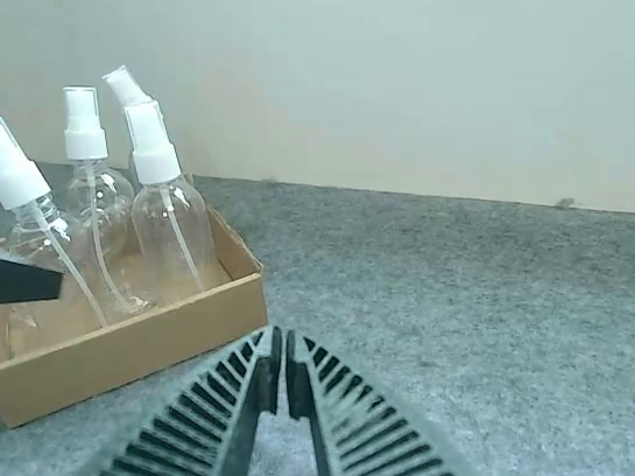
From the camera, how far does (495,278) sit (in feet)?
1.168

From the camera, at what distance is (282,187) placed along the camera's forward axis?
512mm

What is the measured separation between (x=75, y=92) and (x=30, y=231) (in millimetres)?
84

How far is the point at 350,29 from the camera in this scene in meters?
0.425

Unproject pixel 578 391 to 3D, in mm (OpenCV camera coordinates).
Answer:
(133, 78, 268)

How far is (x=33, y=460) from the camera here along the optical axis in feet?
0.854

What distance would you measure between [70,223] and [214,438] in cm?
24.1

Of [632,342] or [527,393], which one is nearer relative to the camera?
[527,393]

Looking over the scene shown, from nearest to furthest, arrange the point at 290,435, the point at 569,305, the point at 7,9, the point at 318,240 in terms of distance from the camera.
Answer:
the point at 290,435 < the point at 569,305 < the point at 318,240 < the point at 7,9

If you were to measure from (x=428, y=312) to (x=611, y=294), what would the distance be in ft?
0.378

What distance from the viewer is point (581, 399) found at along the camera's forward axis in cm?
26.3

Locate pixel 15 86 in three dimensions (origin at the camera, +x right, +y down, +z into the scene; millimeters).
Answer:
(-337, -168, 590)

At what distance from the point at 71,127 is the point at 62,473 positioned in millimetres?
185

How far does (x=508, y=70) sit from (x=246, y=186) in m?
0.260

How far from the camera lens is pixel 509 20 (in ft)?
1.247

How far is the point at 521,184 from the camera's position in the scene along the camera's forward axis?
0.436 meters

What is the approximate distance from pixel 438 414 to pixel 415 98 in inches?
10.49

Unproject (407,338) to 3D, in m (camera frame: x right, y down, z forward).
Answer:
(0.053, 0.060, 0.312)

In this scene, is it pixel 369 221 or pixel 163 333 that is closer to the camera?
pixel 163 333

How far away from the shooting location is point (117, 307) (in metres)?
0.357

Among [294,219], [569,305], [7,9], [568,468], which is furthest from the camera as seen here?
[7,9]

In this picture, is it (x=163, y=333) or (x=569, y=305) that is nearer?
(x=163, y=333)

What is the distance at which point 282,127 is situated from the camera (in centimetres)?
49.3
